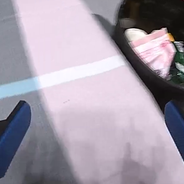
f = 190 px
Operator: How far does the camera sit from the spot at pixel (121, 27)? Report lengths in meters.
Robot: Approximately 0.235 m.
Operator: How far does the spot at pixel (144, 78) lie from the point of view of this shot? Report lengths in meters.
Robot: The depth is 0.225 m.
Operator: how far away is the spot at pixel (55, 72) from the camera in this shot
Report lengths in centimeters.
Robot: Roughly 20.7 cm from the viewpoint.
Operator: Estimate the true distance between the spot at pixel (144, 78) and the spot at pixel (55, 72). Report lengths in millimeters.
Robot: Somewhere around 105 mm.
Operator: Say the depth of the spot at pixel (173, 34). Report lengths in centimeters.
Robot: 38.3 cm.
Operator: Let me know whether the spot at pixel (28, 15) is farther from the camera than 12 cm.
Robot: yes
